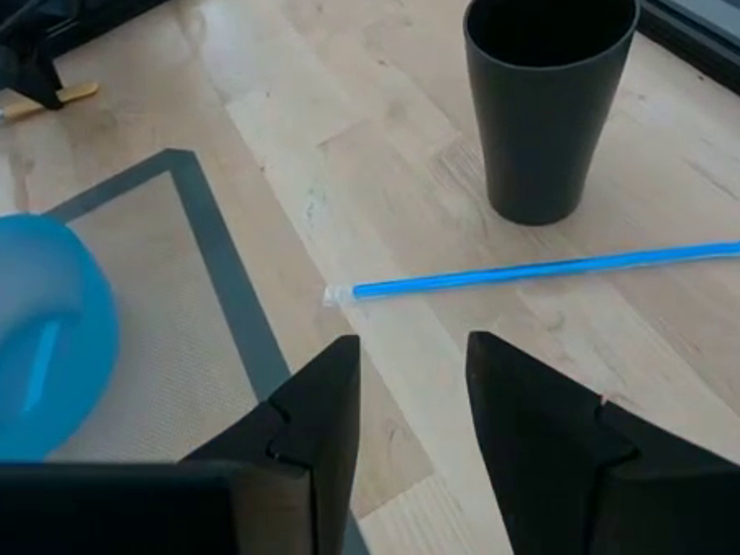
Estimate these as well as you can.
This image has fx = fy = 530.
Operator: Splitting the photo down the middle, which half would be wrong to throw away if the black cup is needed, right or left?
Robot: right
Operator: Suppose the lens faces north horizontally: is the black cup more to the east or west of the image centre?
Robot: east
